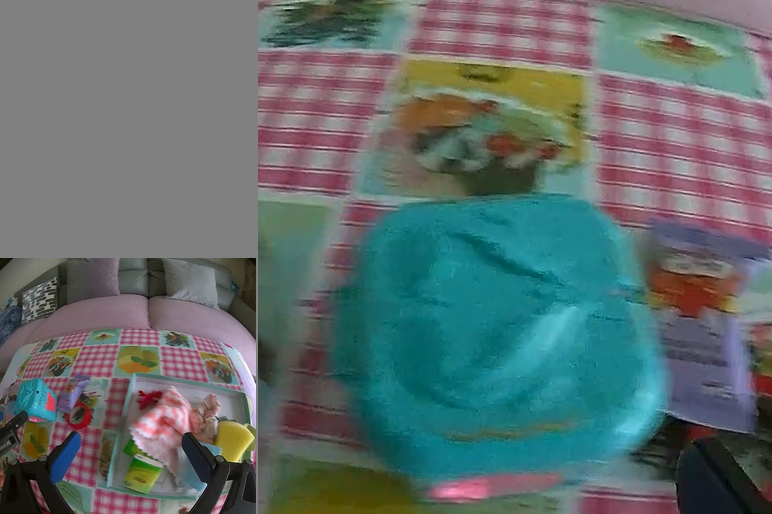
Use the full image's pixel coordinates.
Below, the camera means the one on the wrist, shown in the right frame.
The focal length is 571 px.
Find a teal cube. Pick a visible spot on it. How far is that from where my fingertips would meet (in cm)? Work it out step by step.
Where the fingertips would meet: at (454, 435), depth: about 13.1 cm
Teal cube: at (500, 326), depth: about 14.3 cm
Ahead = object depth - fingertip depth = 14.3 - 13.1 = 1.2 cm
Right of the fingertips: about 1.2 cm
Down from the fingertips: about -2.5 cm
Distance = sqrt(ahead^2 + right^2 + down^2) = sqrt(1.2^2 + 1.2^2 + (-2.5)^2) = 3.0 cm
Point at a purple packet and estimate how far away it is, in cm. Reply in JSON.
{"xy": [700, 336], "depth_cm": 20.6}
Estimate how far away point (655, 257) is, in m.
0.237
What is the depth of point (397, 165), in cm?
29.3
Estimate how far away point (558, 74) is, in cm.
33.2
